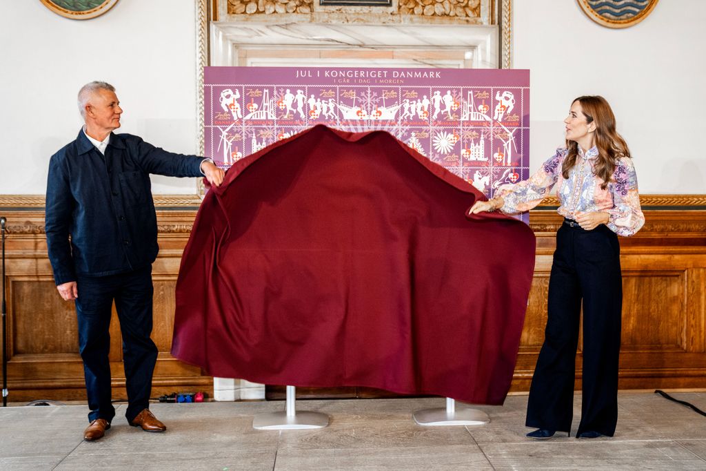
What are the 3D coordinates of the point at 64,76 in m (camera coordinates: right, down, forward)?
(-1.48, -0.81, 3.12)

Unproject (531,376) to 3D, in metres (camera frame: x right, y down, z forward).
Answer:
(0.98, 0.77, 3.33)

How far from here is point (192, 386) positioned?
3246 mm

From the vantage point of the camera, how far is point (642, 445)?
2500 mm

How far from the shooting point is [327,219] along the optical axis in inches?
105

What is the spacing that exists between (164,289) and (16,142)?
1057 millimetres

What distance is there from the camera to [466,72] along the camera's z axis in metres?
2.93

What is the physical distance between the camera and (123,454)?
7.95 feet

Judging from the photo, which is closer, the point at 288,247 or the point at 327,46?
the point at 288,247

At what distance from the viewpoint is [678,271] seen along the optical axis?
3.37 m

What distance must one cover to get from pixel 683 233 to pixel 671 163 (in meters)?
0.39

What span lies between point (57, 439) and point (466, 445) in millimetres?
1736

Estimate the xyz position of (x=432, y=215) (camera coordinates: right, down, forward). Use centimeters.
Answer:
(35, -9, 266)

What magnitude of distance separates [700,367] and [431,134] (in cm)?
202

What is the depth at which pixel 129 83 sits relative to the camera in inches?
124

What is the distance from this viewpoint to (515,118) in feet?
9.70

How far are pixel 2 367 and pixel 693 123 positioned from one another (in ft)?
12.8

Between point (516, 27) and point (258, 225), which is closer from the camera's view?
point (258, 225)

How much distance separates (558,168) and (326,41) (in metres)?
1.37

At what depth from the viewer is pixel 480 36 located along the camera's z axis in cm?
322

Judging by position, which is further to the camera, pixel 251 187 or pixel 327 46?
pixel 327 46
